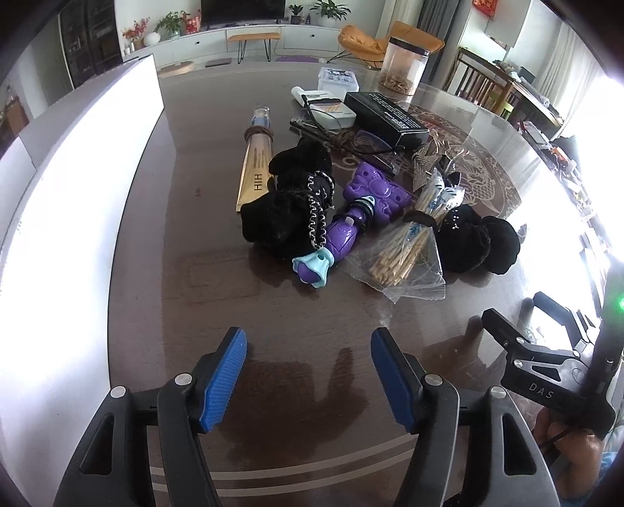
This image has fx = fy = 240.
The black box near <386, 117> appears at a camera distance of 0.217 metres.
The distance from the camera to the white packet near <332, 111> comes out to 0.236 metres.
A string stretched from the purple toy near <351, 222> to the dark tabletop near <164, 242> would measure 0.140 metres.
